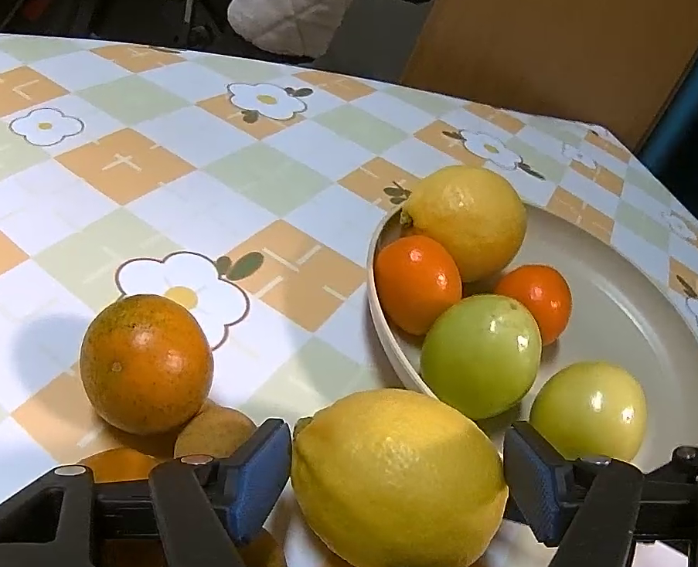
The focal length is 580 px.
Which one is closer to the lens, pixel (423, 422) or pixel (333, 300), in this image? pixel (423, 422)
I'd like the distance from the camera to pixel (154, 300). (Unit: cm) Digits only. 17.0
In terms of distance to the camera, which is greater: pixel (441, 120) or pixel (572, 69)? pixel (572, 69)
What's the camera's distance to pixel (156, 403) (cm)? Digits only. 15.8
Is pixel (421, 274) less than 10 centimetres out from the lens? no
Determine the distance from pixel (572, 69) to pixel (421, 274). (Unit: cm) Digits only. 51.5
